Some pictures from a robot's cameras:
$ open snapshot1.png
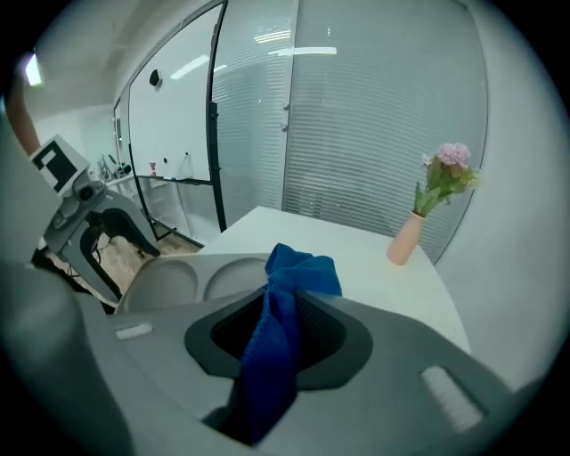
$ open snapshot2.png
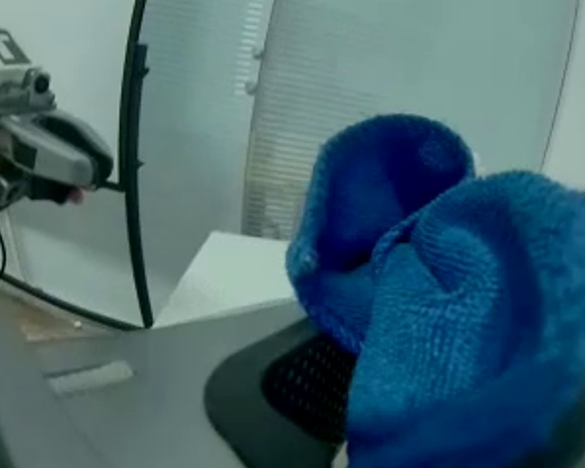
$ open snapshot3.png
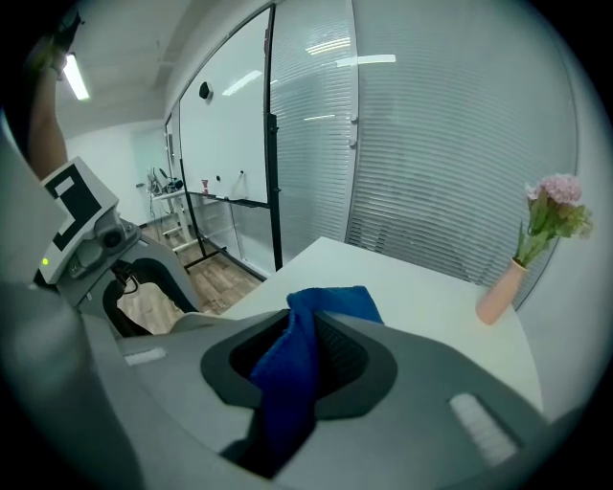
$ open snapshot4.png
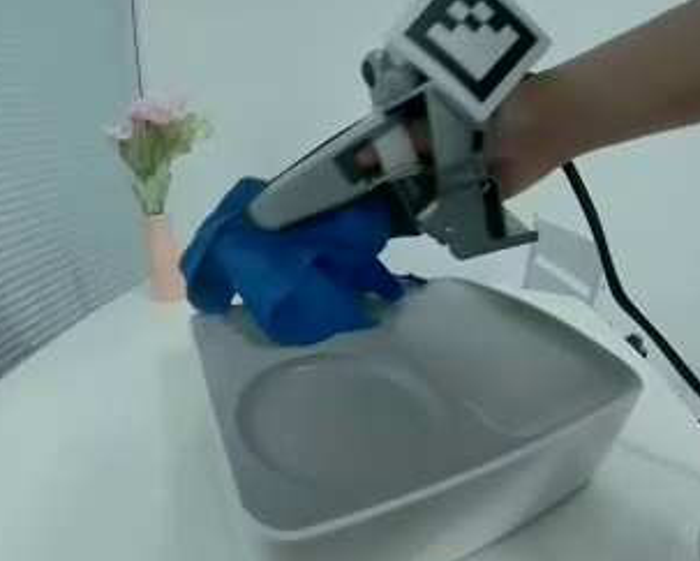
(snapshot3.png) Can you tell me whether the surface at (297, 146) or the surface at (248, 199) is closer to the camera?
the surface at (248, 199)
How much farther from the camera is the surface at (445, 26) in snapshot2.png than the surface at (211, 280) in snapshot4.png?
41.3 centimeters
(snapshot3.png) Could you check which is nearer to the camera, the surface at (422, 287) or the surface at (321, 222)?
the surface at (422, 287)
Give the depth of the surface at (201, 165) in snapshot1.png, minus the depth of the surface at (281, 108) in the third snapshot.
-14.4 centimeters
